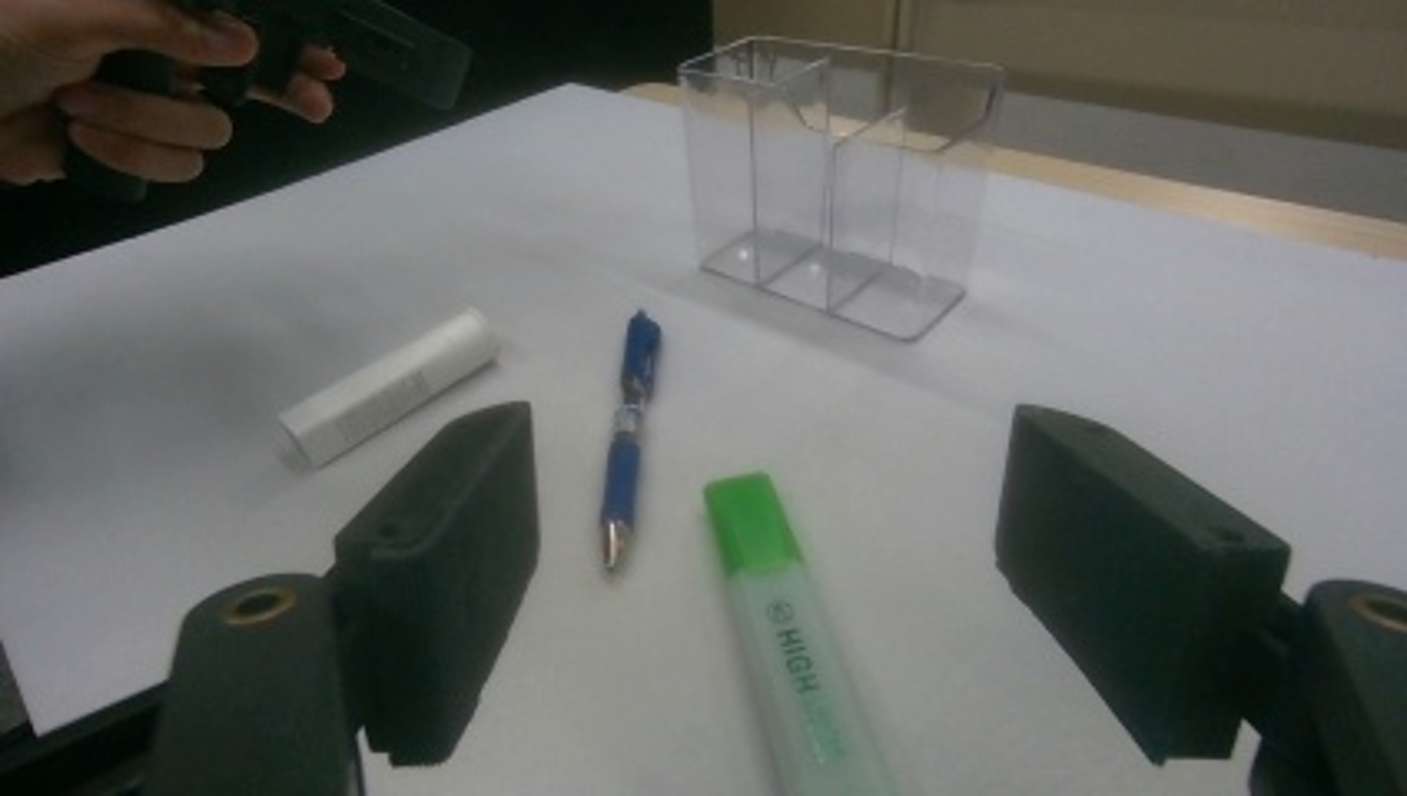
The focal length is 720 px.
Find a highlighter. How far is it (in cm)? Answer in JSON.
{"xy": [817, 731], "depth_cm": 17.3}
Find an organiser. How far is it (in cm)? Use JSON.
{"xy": [857, 197], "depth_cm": 28.9}
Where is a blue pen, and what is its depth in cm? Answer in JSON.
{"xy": [642, 333], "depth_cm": 31.9}
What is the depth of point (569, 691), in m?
0.20
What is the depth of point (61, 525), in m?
0.27
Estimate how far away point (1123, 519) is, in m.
0.07
